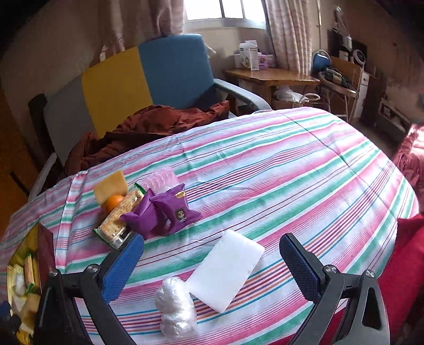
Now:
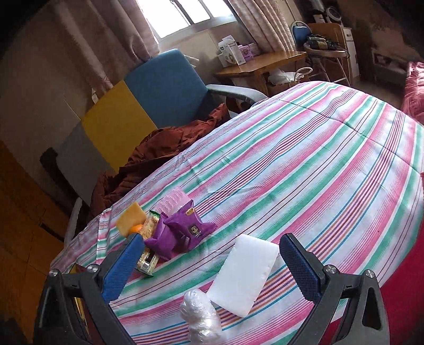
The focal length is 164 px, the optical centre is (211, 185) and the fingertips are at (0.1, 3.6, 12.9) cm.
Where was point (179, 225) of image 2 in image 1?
[166, 206]
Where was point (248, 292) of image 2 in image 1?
[230, 288]
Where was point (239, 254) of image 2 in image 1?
[225, 248]
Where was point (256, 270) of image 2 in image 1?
[239, 268]
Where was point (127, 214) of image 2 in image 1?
[110, 181]
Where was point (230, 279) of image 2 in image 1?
[212, 272]
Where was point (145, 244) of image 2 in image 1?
[124, 218]
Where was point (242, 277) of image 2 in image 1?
[225, 272]
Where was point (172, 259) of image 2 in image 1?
[149, 240]
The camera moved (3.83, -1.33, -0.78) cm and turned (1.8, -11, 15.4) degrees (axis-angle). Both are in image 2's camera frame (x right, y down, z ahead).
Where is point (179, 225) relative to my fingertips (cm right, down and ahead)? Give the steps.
Match in image 1: (166, 206)
Lens distortion: small
With the camera's turn undone = (166, 206) rotated by (-1.8, 11, -15.4) degrees = (206, 217)
Parallax in x = 206 - 179 = 27 px
Pixels from centre = 206 - 211 = -5 px
Depth = (focal length · move right - pixels from centre · move ahead) / parallax = (164 · 3.83 - (-5) · (-0.78)) / 27 = (628.12 - 3.9) / 27 = 624.22 / 27 = 23.1 cm
Right of the camera ≈ -4.7 cm
Down from the camera ≈ 5.8 cm
Offset = (right, down, depth) - fingertips = (-4.7, 5.8, 23.1) - (0.1, 3.6, 12.9) = (-4.8, 2.2, 10.2) cm
Is that point where the fingertips would close? no
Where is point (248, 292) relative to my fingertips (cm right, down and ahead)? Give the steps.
Match in image 1: (230, 288)
Lens distortion: large, but it has little effect on this depth
With the camera's turn undone = (230, 288) rotated by (-1.8, 11, -15.4) degrees = (294, 288)
Parallax in x = 294 - 248 = 46 px
Pixels from centre = 294 - 211 = 83 px
Depth = (focal length · move right - pixels from centre · move ahead) / parallax = (164 · 3.83 - 83 · (-0.78)) / 46 = (628.12 - (-64.74)) / 46 = 692.86 / 46 = 15.1 cm
Right of the camera ≈ 4.2 cm
Down from the camera ≈ 11.9 cm
Offset = (right, down, depth) - fingertips = (4.2, 11.9, 15.1) - (0.1, 3.6, 12.9) = (4.1, 8.3, 2.2) cm
Is that point where the fingertips would close? no
